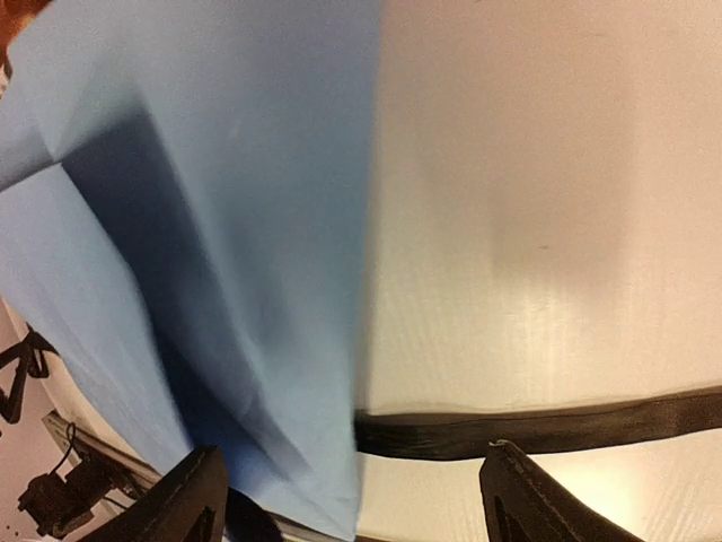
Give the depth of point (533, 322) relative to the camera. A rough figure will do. 14cm
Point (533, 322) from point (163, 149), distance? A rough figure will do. 19cm
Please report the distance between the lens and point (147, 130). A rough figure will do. 18cm
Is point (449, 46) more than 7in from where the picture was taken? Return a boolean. false
